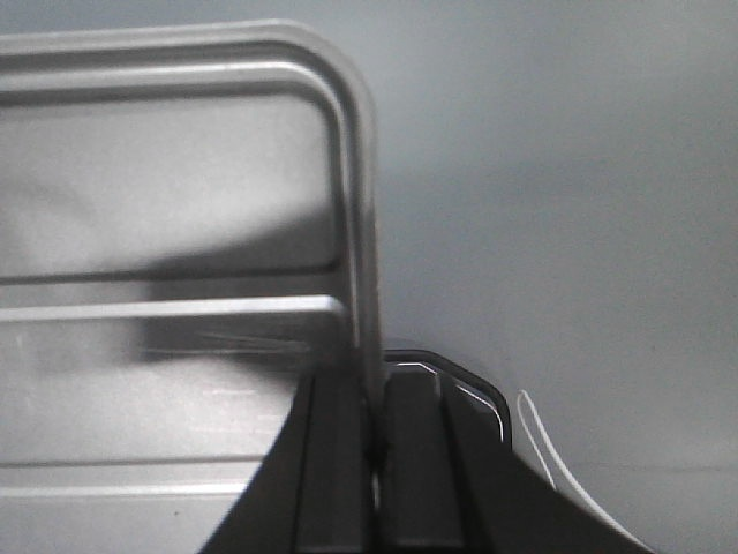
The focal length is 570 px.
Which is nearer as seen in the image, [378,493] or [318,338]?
[378,493]

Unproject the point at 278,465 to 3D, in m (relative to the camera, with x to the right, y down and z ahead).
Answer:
(-0.013, 0.029, 0.081)

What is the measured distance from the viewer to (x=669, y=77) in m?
0.909

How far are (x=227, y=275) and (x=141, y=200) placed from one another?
0.027 m

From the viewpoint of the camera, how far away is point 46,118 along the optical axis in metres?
0.129

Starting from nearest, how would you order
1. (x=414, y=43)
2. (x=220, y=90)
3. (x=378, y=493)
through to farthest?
1. (x=378, y=493)
2. (x=220, y=90)
3. (x=414, y=43)

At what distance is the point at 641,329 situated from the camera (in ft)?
3.042

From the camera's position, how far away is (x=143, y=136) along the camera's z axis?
0.433 feet

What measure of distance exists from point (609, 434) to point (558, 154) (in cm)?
47.0

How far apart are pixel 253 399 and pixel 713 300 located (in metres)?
0.982

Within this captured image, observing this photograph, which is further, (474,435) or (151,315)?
(151,315)

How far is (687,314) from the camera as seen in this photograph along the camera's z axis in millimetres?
940

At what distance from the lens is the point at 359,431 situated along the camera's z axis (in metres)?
0.092

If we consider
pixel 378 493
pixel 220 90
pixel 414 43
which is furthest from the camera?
pixel 414 43

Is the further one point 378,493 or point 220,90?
point 220,90

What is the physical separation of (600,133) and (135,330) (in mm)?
903

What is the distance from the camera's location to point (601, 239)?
91.4cm

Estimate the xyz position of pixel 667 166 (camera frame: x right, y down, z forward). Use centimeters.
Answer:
(47.7, -14.6, 92.1)

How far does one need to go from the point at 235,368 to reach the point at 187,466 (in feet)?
0.108

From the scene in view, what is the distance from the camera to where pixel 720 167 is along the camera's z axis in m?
0.921

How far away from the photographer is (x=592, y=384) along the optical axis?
939mm

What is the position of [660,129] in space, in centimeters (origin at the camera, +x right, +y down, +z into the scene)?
(46.4, -20.4, 91.7)

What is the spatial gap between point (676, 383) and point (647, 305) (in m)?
0.143
